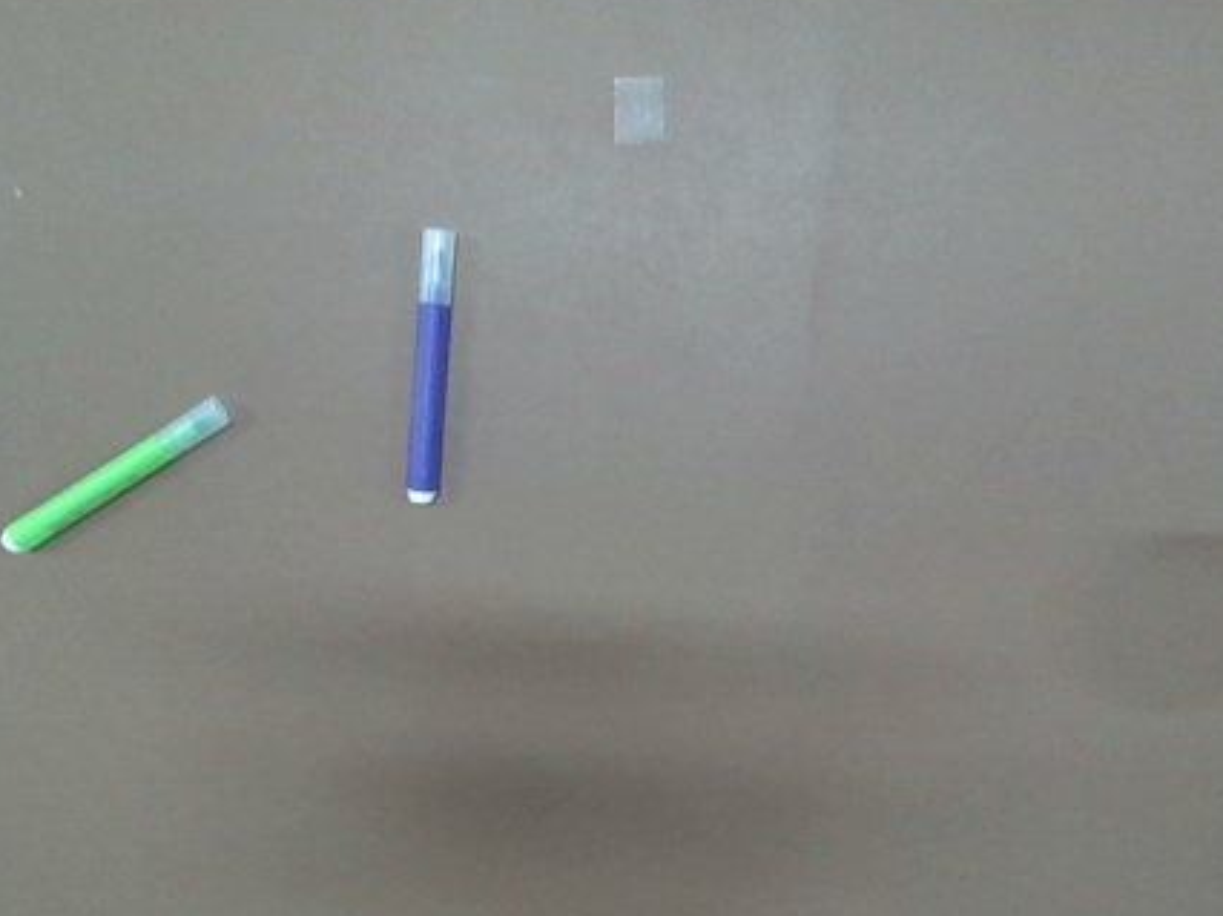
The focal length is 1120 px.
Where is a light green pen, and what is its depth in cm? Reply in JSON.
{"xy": [208, 417], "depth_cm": 54.8}
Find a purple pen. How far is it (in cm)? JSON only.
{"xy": [437, 239], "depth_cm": 53.4}
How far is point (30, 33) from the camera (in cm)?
52.4
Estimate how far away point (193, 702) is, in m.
0.581
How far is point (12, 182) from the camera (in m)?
0.536
